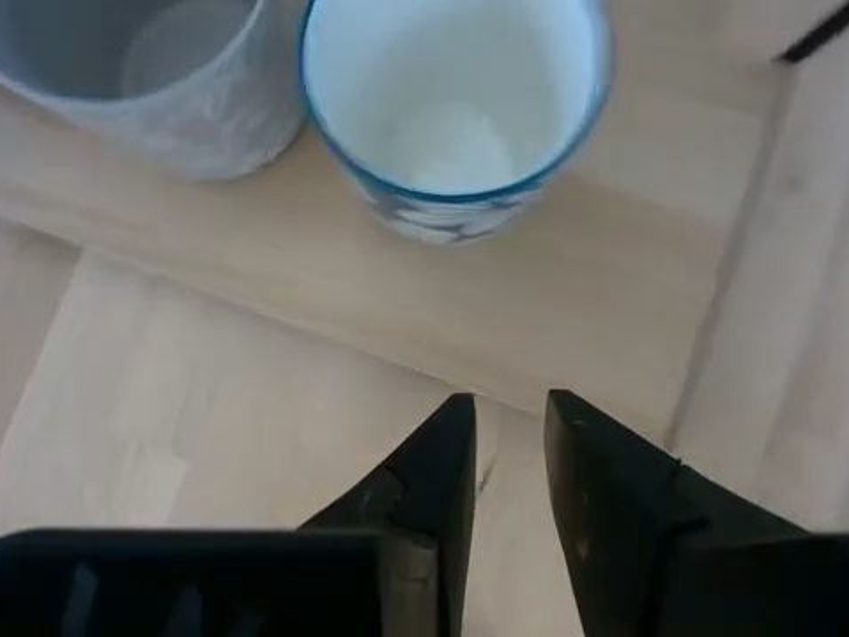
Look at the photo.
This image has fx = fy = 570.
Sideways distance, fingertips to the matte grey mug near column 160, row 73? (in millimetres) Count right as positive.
-141
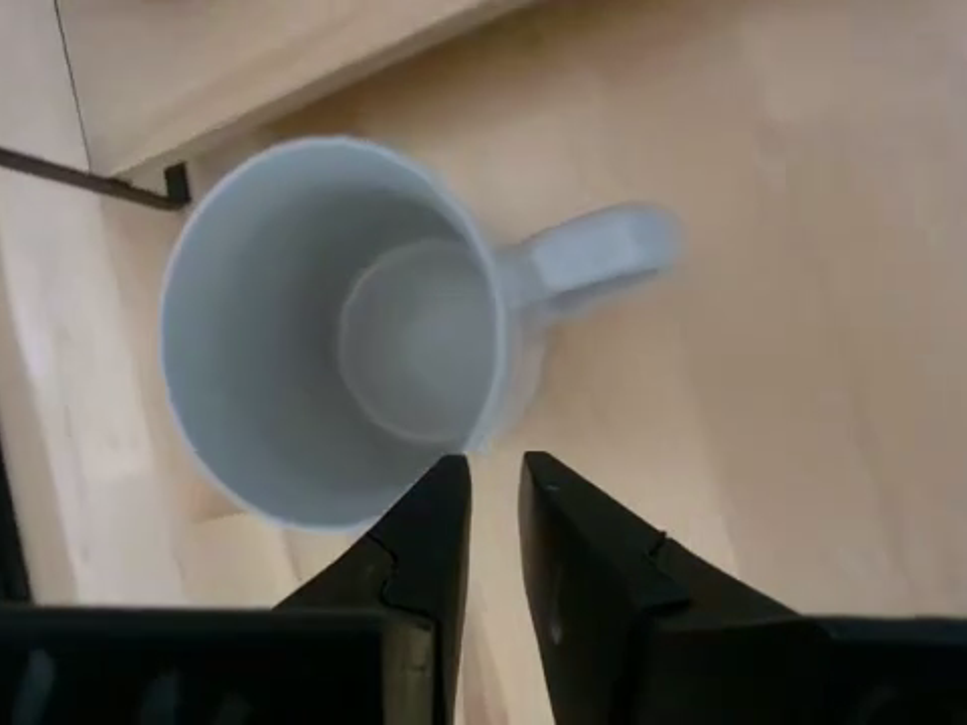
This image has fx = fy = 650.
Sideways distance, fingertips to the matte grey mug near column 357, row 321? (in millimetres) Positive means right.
-43
